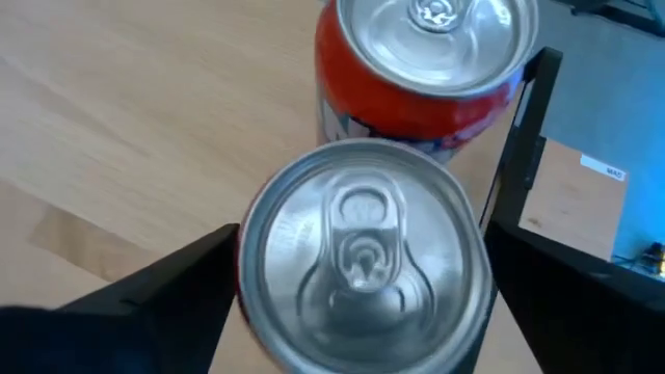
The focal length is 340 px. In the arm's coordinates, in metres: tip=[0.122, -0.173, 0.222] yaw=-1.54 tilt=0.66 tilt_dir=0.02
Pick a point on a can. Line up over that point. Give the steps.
Can: pixel (366, 274)
Going straight down, the gripper lands at: (365, 245)
Error right in the picture: about -0.003 m
Error up in the picture: about -0.011 m
Picture right, in the arm's axes = (cos(yaw), sin(yaw)) = (cos(-1.54), sin(-1.54)) = (0.031, -1.000)
Picture up, in the arm's axes = (-sin(yaw), cos(yaw)) = (1.000, 0.031)
Move = error right * picture right + error up * picture up = -0.003 * (0.031, -1.000) + (-0.011) * (1.000, 0.031) = (-0.011, 0.003) m
Goal = tip + move = (0.122, -0.173) + (-0.011, 0.003) = (0.111, -0.170) m
Distance to move = sqrt((-0.011)^2 + 0.003^2) = 0.011 m
Lined up before moving (within 0.02 m)? 0.011 < 0.02, so yes
